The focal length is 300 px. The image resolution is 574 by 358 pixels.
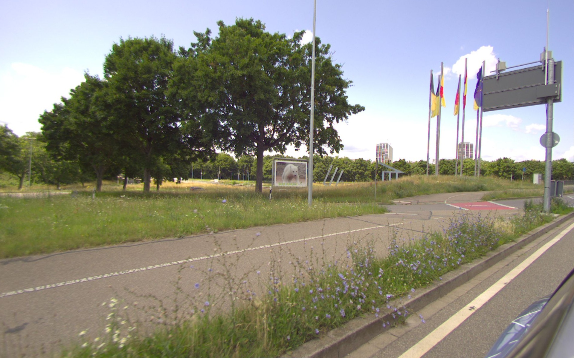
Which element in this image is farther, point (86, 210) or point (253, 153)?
point (253, 153)

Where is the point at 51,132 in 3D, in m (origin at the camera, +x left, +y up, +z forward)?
(22.41, 4.05, 28.76)

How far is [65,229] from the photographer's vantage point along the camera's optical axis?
225 inches

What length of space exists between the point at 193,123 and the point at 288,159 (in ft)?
125

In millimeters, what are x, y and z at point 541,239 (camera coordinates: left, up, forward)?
(-6341, -1498, 7271)

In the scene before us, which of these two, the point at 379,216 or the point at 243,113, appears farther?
the point at 243,113

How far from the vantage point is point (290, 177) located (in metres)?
60.5

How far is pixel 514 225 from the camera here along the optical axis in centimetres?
812

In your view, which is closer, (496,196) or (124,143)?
(496,196)

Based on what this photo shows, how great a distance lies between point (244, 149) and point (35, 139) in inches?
940

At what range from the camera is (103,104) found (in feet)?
73.5

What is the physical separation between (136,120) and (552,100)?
25178mm

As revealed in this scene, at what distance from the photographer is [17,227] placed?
5.84 metres

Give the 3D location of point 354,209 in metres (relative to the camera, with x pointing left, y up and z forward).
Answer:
(-2.50, -1.16, 10.42)

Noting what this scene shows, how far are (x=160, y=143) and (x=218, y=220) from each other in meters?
21.9

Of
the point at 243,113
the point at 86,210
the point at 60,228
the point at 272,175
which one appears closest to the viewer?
the point at 60,228

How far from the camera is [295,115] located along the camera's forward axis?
1922 cm

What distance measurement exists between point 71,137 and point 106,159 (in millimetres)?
4654

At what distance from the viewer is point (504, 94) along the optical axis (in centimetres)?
1264

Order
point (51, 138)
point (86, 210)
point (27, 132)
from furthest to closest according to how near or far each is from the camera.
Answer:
point (27, 132) > point (51, 138) > point (86, 210)

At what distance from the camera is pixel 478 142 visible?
170 feet

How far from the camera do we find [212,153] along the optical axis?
27626mm

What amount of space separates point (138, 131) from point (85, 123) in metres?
4.04
